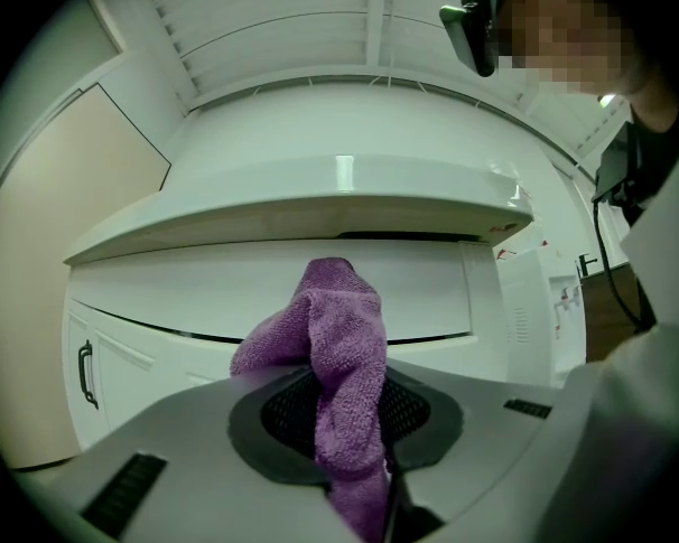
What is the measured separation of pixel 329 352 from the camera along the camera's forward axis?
2.60 inches

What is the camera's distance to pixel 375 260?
149 millimetres

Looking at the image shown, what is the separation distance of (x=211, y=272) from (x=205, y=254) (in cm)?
2.4

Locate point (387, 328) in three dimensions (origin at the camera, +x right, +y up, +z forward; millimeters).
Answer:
(39, -47, 132)

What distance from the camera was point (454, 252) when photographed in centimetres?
15.3

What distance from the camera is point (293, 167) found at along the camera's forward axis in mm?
119

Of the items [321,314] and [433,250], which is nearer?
[321,314]

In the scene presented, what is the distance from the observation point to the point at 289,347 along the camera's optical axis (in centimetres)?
7.7

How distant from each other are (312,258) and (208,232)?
0.10m

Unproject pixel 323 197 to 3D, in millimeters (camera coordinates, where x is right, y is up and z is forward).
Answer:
(-11, 50, 109)

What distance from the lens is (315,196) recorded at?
0.356 ft

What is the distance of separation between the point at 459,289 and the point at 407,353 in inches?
3.27

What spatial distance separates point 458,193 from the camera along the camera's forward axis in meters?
0.11

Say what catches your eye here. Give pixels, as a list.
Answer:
- cloth (345, 327)

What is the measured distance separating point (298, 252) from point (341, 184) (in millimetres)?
71

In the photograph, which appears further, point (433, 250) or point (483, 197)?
point (433, 250)

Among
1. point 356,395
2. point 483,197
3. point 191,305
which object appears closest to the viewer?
point 356,395

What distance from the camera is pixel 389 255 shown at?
15.1 centimetres
